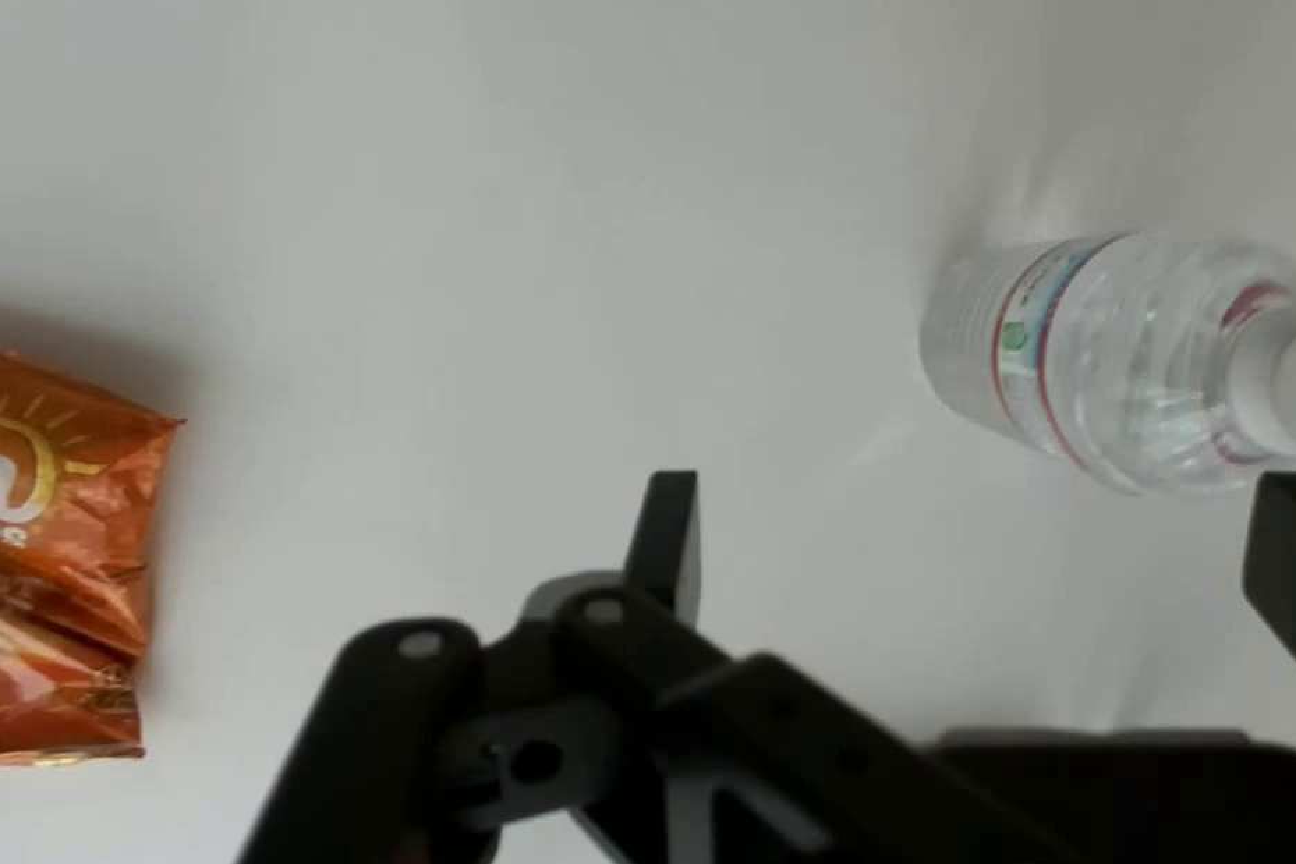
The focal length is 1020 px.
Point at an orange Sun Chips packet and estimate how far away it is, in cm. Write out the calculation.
Position in the image: (27, 459)
Endpoints: (32, 365), (32, 762)
Size in pixels = 762 - 365 = 397 px
Real size ~ 13.1 cm
Depth = focal length * real size / size in pixels = 1020 * 13.1 / 397 = 33.7 cm
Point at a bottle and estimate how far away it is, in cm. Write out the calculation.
Position in the image: (1160, 354)
Endpoints: (1158, 233), (1158, 492)
Size in pixels = 492 - 233 = 259 px
Real size ~ 5.7 cm
Depth = focal length * real size / size in pixels = 1020 * 5.7 / 259 = 22.4 cm
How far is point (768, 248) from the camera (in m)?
0.36
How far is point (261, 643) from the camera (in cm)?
36.3
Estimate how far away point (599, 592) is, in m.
0.12
